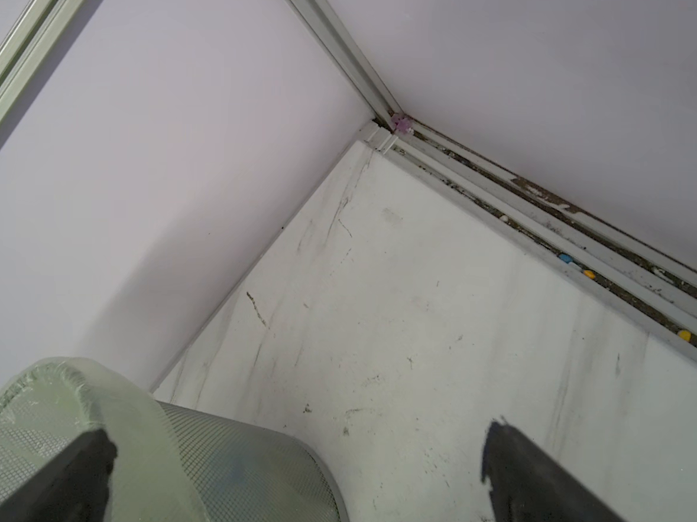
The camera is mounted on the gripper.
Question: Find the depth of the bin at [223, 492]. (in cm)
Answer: 29.0 cm

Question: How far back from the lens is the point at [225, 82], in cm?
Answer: 45.8 cm

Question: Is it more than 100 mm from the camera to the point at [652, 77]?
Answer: yes

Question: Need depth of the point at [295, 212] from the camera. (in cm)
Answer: 63.3 cm

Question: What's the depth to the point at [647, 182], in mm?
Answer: 335 mm

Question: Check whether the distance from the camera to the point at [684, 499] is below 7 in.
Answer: no

